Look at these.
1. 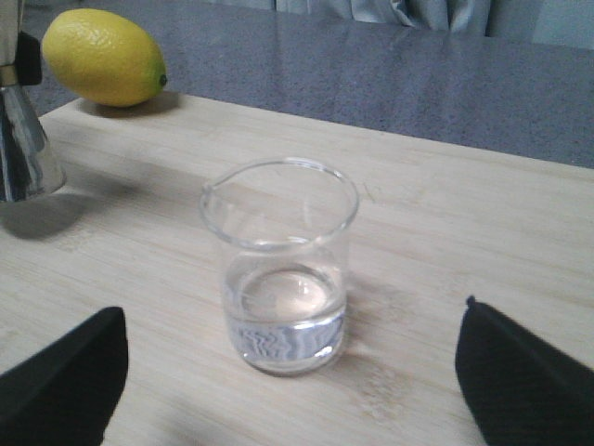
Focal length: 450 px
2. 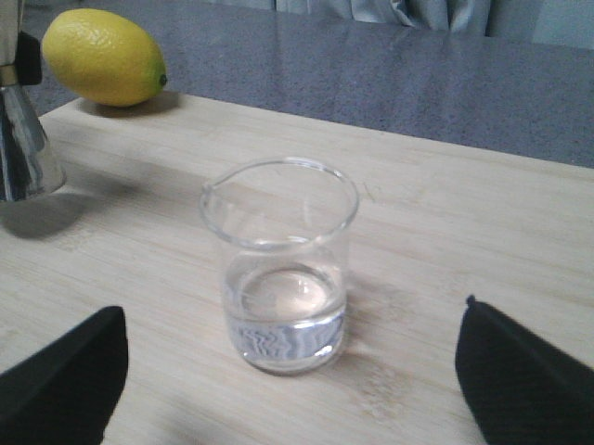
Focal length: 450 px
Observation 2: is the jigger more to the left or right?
left
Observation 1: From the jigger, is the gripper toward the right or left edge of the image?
right
